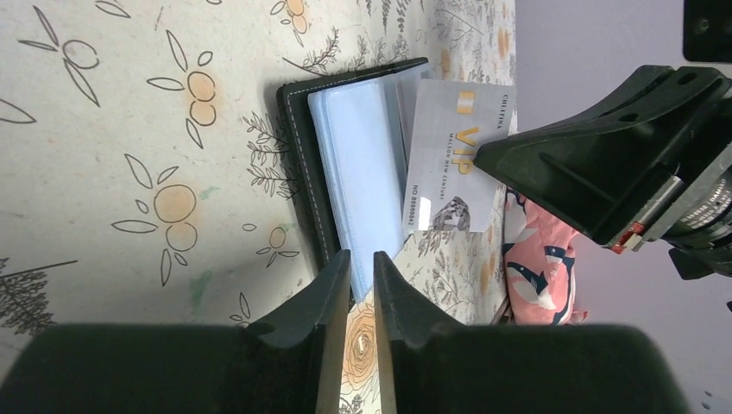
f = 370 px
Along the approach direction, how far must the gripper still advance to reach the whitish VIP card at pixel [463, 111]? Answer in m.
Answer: 0.088
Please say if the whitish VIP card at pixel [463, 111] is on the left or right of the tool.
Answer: right
